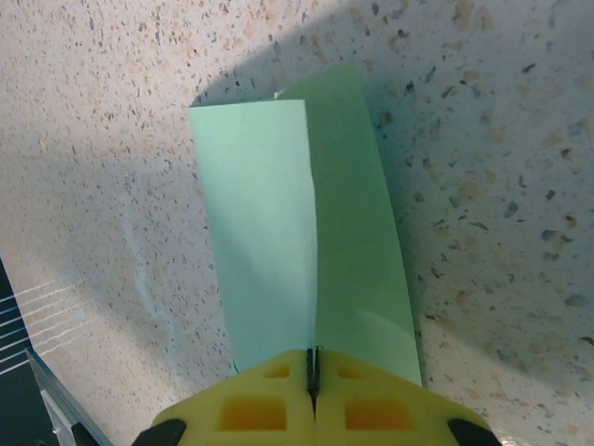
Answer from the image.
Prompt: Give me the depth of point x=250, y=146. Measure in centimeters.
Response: The camera is 12.7 cm from point x=250, y=146.

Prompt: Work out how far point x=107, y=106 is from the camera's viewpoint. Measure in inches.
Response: Around 7.6 in.

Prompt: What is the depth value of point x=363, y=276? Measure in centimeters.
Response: Depth: 11.0 cm.

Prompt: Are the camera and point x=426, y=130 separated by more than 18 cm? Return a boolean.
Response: False

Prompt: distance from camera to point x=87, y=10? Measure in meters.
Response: Approximately 0.179 m.

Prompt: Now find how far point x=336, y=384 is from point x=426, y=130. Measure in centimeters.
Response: Somewhere around 5.4 cm.

